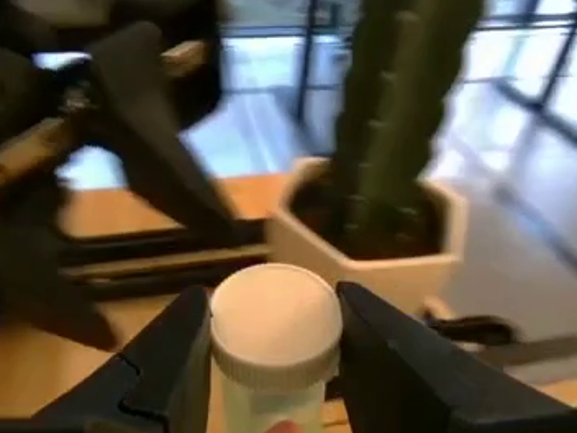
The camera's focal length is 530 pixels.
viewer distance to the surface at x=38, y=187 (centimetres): 16.5
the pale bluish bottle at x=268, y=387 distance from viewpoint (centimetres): 9.3
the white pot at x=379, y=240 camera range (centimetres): 37.8
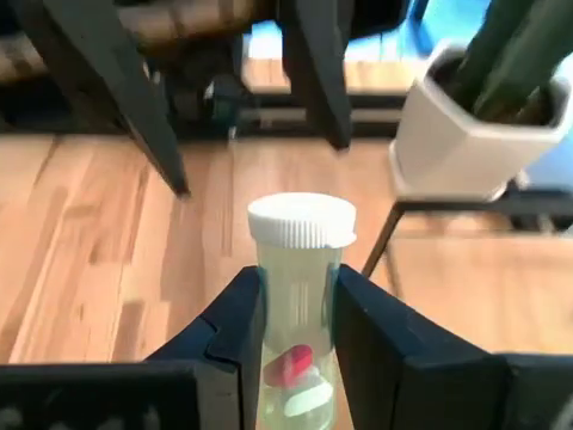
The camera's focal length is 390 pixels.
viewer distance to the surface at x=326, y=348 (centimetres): 10.2
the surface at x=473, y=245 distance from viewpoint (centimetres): 24.2
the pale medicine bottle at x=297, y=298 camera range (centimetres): 9.6
